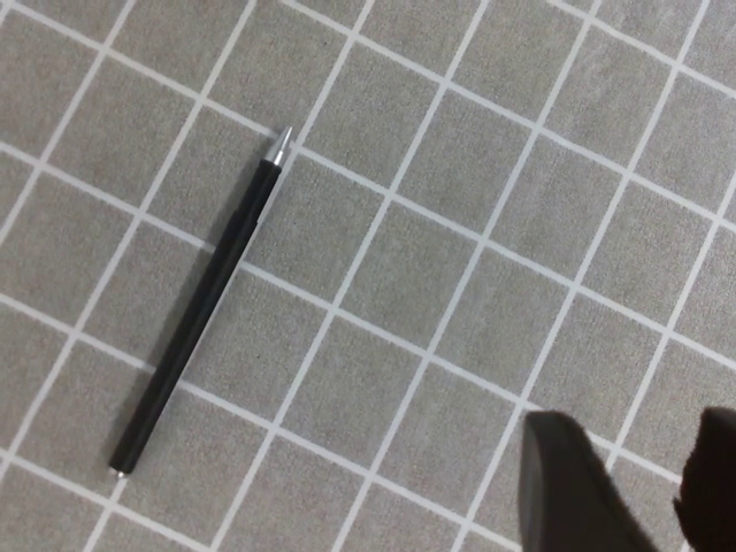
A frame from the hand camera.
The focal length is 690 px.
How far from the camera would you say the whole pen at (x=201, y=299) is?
25.8 cm
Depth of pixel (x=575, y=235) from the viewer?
26.9 cm
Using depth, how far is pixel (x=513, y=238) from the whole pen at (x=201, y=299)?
12.0 cm
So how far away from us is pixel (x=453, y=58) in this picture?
27.4 cm
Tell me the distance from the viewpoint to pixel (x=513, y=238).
26.8 cm
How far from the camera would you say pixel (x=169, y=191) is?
26.4 cm
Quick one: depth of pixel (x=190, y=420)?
25.6 cm
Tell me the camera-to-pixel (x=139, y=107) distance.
26.7 cm
